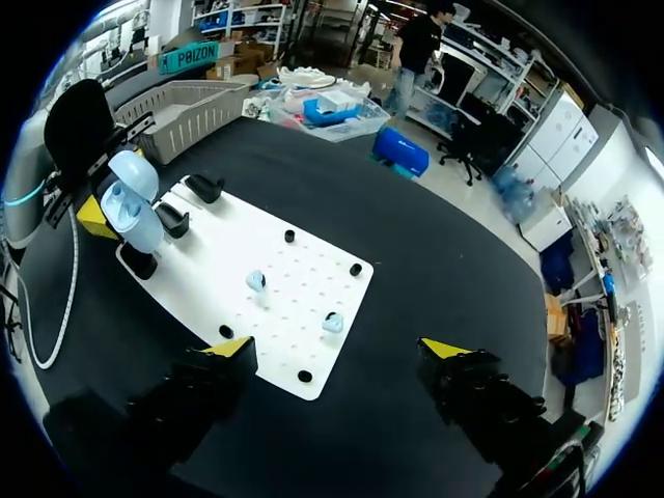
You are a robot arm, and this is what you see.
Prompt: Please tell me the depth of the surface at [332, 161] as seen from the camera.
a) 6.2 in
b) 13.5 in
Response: b) 13.5 in

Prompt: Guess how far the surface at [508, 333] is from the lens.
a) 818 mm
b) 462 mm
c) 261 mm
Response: c) 261 mm

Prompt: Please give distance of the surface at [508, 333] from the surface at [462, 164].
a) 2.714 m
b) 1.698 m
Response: a) 2.714 m

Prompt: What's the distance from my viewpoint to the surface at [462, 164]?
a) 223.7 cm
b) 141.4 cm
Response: a) 223.7 cm

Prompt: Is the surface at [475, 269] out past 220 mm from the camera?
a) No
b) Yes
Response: b) Yes

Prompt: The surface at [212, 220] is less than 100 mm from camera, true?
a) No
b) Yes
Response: a) No

